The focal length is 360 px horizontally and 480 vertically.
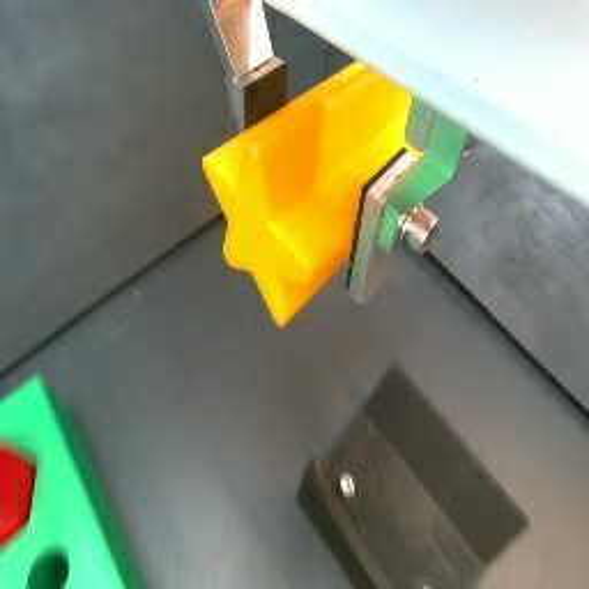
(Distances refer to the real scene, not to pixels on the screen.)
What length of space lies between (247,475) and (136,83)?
27.0 cm

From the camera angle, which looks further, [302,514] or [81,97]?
[81,97]

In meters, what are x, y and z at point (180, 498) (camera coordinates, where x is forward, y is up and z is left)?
(0.266, -0.112, 0.079)

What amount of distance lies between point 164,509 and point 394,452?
178mm

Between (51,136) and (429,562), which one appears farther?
(51,136)

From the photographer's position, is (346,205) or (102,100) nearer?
(346,205)

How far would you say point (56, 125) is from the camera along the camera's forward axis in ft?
0.954

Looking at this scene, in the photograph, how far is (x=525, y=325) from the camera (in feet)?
1.088

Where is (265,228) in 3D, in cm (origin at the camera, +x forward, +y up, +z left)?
(12.6, 1.8, 0.8)

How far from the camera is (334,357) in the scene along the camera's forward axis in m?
0.325

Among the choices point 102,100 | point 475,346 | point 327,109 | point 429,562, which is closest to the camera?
point 327,109

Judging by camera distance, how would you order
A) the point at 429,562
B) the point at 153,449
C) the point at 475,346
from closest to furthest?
the point at 429,562 < the point at 153,449 < the point at 475,346

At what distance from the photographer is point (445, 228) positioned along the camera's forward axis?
1.197 ft

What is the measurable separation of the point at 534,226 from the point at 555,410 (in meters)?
0.126

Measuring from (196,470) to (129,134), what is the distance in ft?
0.739

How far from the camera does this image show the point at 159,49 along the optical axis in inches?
12.83

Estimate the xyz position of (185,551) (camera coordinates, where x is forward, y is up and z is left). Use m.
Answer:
(0.252, -0.135, 0.072)

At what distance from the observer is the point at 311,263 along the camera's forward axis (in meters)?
0.119

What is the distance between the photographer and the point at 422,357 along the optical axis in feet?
1.087

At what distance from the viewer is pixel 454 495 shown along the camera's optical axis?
0.264 meters

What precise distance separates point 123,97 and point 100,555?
0.882 feet

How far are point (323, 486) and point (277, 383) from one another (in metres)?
0.105

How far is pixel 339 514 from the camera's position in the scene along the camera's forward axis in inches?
8.40
